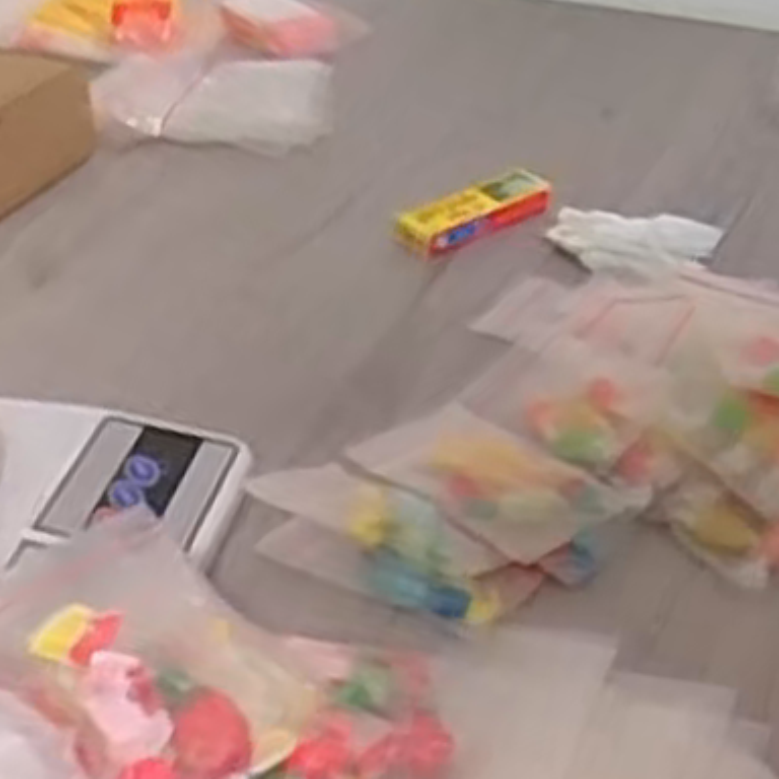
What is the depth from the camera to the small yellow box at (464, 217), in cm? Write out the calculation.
Opposite edges: (401, 241), (549, 182)
True span across the line of sight ≈ 7.9 cm
Span in pixels = √((549 - 401)² + (241 - 182)²) = 159 px
Focal length ≈ 1430 px
Distance = focal length × true span / span in pixels = 1430 × 7.9 / 159 = 71.1 cm
